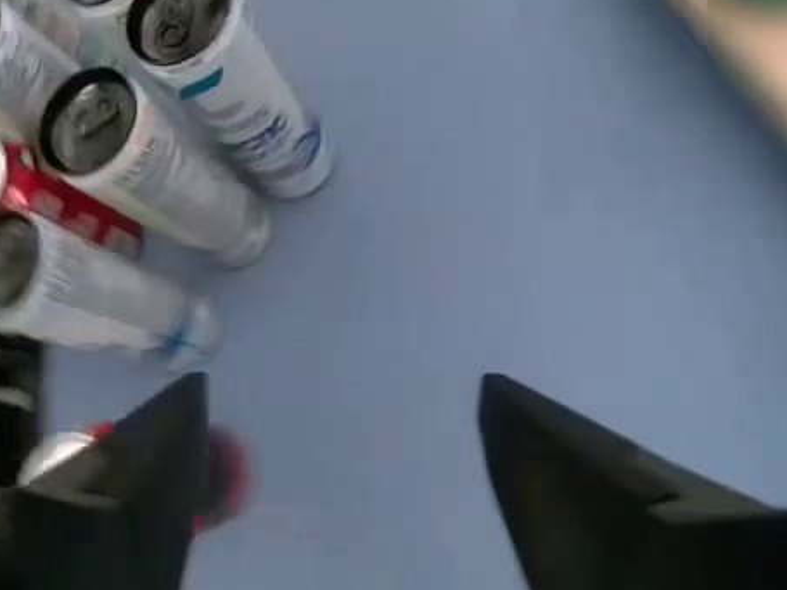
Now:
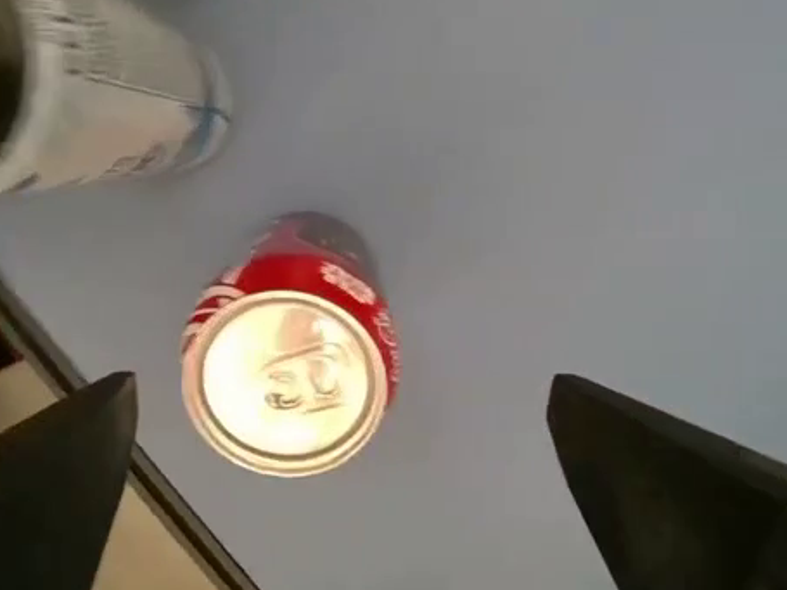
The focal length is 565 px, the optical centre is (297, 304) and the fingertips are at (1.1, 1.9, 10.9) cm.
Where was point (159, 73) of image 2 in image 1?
[128, 310]
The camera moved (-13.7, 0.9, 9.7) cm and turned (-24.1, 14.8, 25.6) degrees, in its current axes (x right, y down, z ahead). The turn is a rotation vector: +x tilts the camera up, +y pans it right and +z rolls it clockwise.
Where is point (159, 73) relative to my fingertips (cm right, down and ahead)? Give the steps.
In image 1: (128, 310)
Lens distortion: small
With the camera's turn undone = (128, 310) rotated by (24.1, -14.8, -25.6) degrees = (-97, 179)
Parallax in x = -97 - 159 = -256 px
Pixels from centre = -97 - 297 = -394 px
Depth = (focal length * move right - pixels from centre * move ahead) / parallax = (565 * (-13.7) - (-394) * 9.7) / (-256) = (-7740.5 - (-3821.8)) / (-256) = -3918.7 / (-256) = 15.3 cm
Right of the camera = (x - centre x) * depth / focal length = (159 - 297) * 15.3 / 565 = -3.7 cm
Down from the camera = (y - centre y) * depth / focal length = (73 - 304) * 15.3 / 565 = -6.3 cm
From the fingertips = (right, down, depth) - fingertips = (-3.7, -6.3, 15.3) - (1.1, 1.9, 10.9) = (-4.8, -8.2, 4.4) cm
Between the fingers? no
